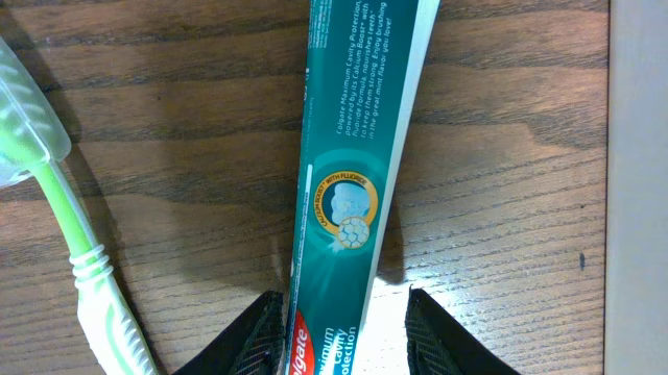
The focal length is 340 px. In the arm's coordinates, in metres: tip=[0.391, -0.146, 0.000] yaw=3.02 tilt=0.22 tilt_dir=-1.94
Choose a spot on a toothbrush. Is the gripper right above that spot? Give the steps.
Toothbrush: at (36, 145)
Going straight down, the gripper lands at: (334, 307)
Gap right in the picture ≈ -0.071 m
Gap up in the picture ≈ 0.046 m
Picture right, in the arm's axes = (cos(yaw), sin(yaw)) = (cos(3.02), sin(3.02)) = (-0.993, 0.121)
Picture up, in the arm's axes = (-sin(yaw), cos(yaw)) = (-0.121, -0.993)
Move = gap right × picture right + gap up × picture up = -0.071 × (-0.993, 0.121) + 0.046 × (-0.121, -0.993) = (0.065, -0.054) m
New position = tip + move = (0.391, -0.146) + (0.065, -0.054) = (0.456, -0.200) m
Distance to move = √(0.065² + (-0.054)²) = 0.085 m
Lined up (within 0.02 m)? 0.085 ≥ 0.02, so no
